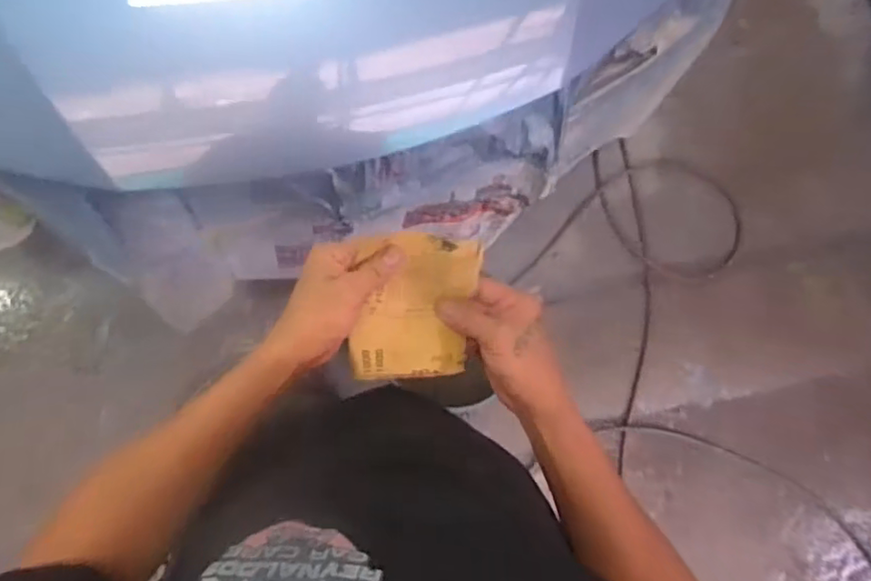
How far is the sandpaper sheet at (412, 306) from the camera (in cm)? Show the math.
Opposite edges: (415, 230), (415, 379)
True size ≈ 13.3 cm
Size in pixels = 379 - 230 = 149 px
Focal length ≈ 600 px
Distance = focal length · true size / size in pixels = 600 · 13.3 / 149 = 53.6 cm
